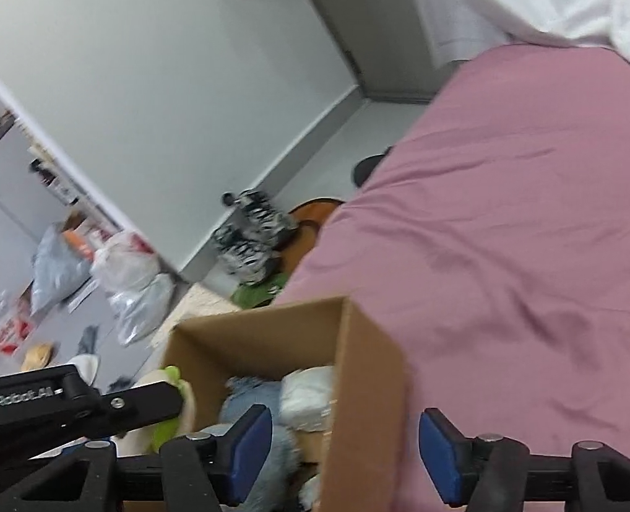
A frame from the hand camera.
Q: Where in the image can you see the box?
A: (362,386)
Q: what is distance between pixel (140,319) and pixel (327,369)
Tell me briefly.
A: The distance separating pixel (140,319) and pixel (327,369) is roughly 1.107 metres.
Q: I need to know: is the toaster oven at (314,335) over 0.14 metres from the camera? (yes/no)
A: This image doesn't seem to have a toaster oven in it.
